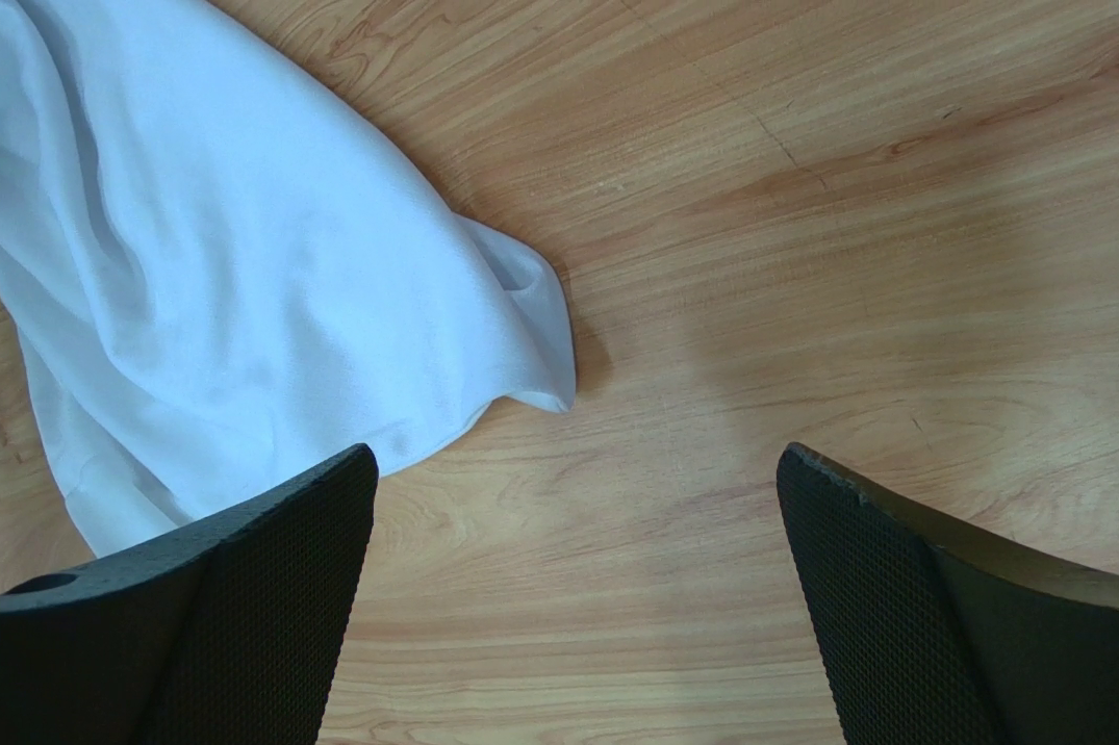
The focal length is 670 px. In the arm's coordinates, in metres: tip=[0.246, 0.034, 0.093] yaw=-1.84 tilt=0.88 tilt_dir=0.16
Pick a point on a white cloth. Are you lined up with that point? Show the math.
White cloth: pixel (271, 315)
Going straight down, the gripper lands at: (699, 400)
Error right in the picture ≈ -0.187 m
Error up in the picture ≈ 0.029 m
Picture right, in the arm's axes = (cos(yaw), sin(yaw)) = (cos(-1.84), sin(-1.84)) = (-0.266, -0.964)
Picture up, in the arm's axes = (-sin(yaw), cos(yaw)) = (0.964, -0.266)
Move = error right · picture right + error up · picture up = -0.187 · (-0.266, -0.964) + 0.029 · (0.964, -0.266) = (0.078, 0.173) m
New position = tip + move = (0.246, 0.034) + (0.078, 0.173) = (0.324, 0.207) m
Length of the move = √(0.078² + 0.173²) = 0.190 m
Lined up (within 0.02 m)? 0.190 ≥ 0.02, so no
